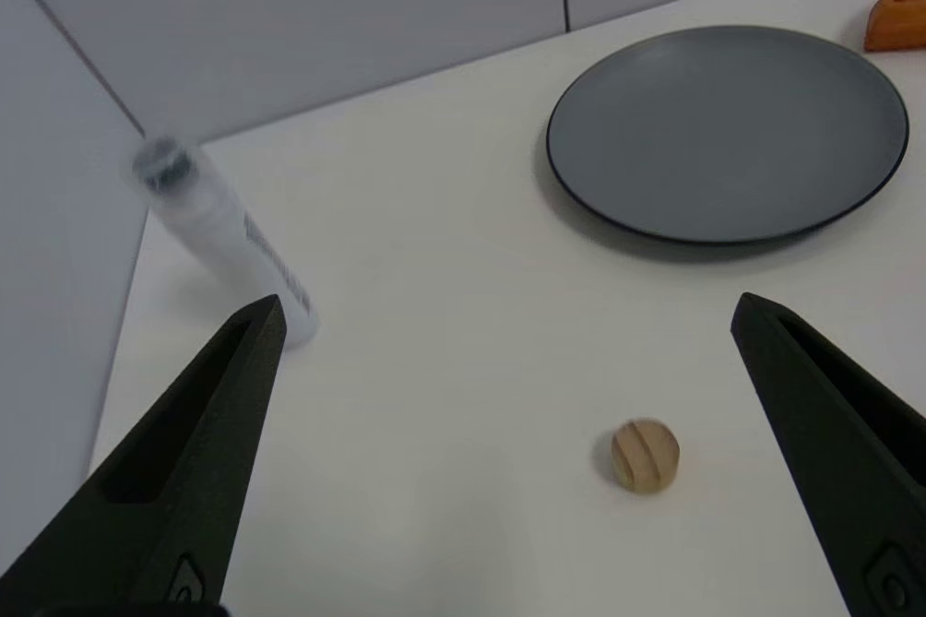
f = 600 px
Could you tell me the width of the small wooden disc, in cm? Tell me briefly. Probably around 3.3 cm.
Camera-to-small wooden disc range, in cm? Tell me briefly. 28.2 cm or so.
